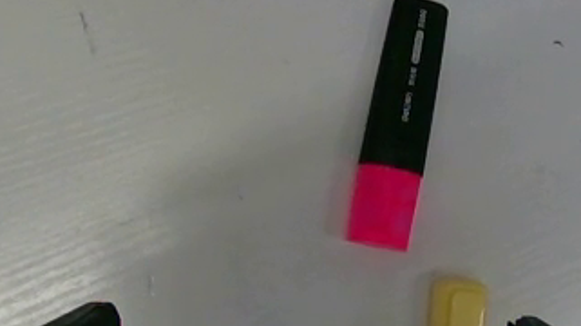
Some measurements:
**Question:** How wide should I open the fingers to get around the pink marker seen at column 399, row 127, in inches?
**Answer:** 1.0

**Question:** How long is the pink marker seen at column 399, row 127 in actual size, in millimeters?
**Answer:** 102

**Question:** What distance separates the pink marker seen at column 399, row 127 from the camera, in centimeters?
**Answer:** 28.9

